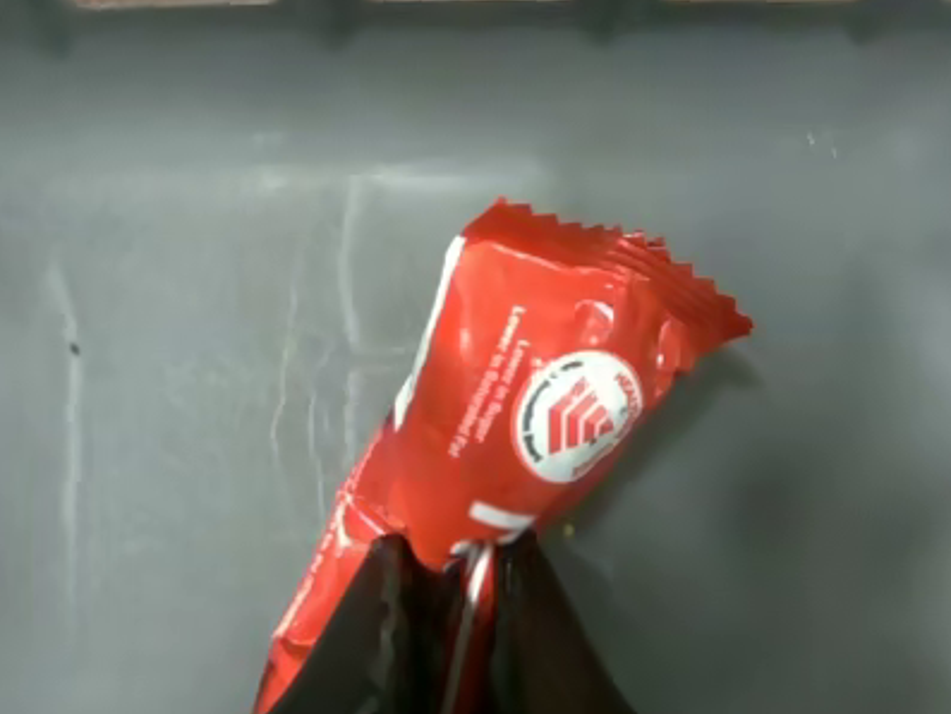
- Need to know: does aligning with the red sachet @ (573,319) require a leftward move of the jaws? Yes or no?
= no
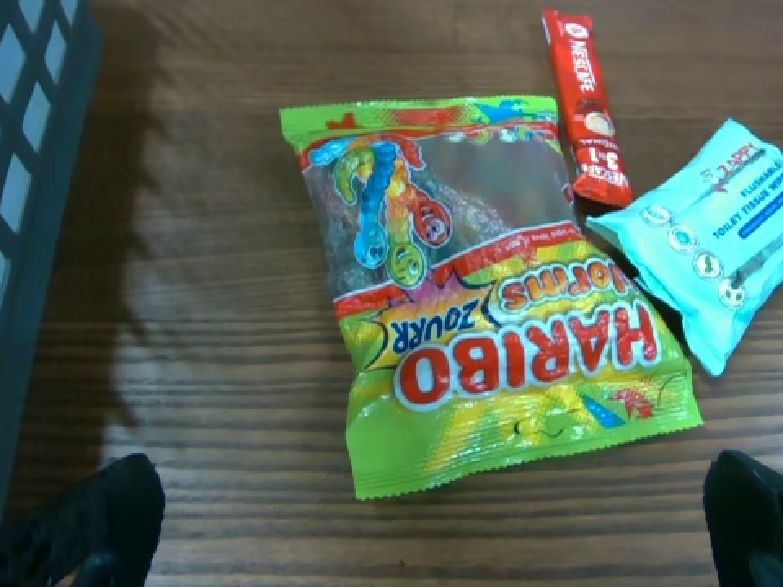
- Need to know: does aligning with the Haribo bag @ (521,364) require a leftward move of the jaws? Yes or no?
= no
